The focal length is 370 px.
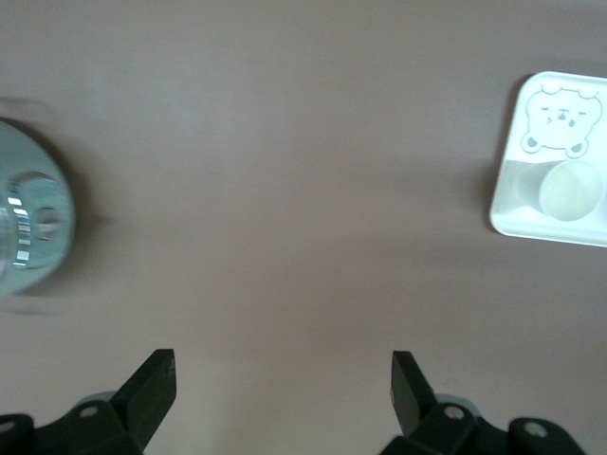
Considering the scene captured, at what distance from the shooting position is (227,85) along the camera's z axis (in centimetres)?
49.4

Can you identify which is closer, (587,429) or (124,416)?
(124,416)

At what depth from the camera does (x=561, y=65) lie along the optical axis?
18.99 inches

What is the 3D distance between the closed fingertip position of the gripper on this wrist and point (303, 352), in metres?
0.440

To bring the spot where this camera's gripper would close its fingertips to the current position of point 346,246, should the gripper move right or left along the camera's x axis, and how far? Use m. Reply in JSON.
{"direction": "right", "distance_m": 0.070}

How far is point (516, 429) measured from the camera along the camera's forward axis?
3.78 inches

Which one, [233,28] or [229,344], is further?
[229,344]

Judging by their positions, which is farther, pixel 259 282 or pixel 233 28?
pixel 259 282

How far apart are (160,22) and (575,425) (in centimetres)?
88.5

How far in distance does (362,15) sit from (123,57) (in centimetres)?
32.1

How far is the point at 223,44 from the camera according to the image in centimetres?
48.2

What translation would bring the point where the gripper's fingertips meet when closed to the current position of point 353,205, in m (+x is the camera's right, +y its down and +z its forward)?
(0.078, -0.100, 0.365)

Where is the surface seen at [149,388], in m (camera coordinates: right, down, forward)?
(-0.054, 0.054, 0.126)

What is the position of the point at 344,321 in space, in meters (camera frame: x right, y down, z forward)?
(0.059, 0.140, 0.572)

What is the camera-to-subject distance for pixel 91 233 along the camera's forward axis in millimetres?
544

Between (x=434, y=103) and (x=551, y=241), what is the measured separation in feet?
0.882

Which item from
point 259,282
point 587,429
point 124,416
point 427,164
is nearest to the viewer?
point 124,416

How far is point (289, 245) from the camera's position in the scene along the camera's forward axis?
54.4cm

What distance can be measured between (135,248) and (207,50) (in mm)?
301

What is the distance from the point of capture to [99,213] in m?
0.537

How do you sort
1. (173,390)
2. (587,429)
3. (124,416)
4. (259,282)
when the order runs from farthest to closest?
(587,429)
(259,282)
(173,390)
(124,416)

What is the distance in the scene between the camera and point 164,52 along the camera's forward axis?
485 millimetres

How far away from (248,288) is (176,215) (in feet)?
0.496

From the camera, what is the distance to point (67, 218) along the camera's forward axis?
490 millimetres

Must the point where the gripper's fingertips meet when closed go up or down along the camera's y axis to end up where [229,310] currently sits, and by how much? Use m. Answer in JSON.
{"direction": "down", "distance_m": 0.060}

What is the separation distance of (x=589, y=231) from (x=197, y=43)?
0.612 meters

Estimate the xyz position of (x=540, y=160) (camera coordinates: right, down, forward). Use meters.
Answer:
(0.326, -0.099, 0.509)
